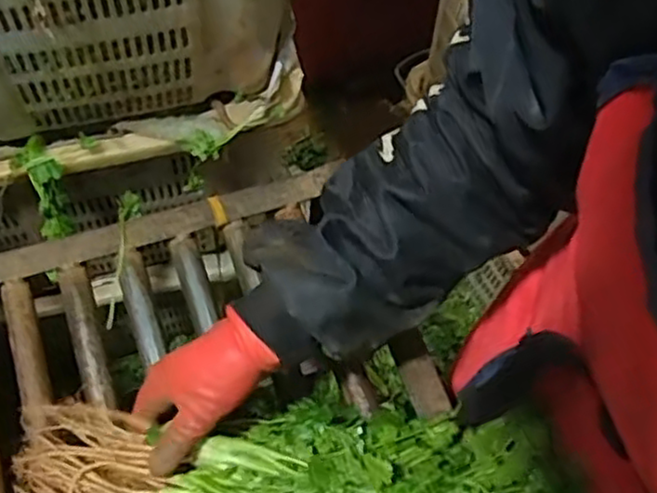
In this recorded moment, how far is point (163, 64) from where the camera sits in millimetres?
702

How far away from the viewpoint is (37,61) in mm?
650

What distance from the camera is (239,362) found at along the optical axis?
1.396ft

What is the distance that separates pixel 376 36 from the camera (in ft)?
4.903

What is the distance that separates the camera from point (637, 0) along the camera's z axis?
24.1 centimetres

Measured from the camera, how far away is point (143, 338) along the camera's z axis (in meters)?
0.553

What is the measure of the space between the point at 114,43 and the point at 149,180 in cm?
22.6

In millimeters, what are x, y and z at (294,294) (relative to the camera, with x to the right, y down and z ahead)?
(-21, 29, 415)

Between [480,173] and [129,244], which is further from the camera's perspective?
[129,244]

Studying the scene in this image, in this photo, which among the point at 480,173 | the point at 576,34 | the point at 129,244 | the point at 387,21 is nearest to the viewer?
the point at 576,34

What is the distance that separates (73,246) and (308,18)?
0.951 m

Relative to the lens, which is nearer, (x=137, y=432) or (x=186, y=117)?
(x=137, y=432)

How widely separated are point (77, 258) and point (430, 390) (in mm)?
306

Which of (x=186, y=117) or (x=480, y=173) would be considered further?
(x=186, y=117)

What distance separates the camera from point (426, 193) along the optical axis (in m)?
0.415

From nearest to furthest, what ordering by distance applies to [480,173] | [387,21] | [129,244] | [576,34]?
1. [576,34]
2. [480,173]
3. [129,244]
4. [387,21]

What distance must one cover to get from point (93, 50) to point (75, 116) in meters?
0.107

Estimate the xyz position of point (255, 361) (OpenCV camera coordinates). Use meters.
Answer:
(-0.045, 0.070, 0.423)

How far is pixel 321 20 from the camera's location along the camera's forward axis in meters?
1.418

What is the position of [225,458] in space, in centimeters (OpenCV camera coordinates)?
(-6.9, 14.0, 45.3)

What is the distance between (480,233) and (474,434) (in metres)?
0.144

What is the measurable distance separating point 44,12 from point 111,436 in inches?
14.40

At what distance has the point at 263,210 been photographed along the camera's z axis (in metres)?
0.612
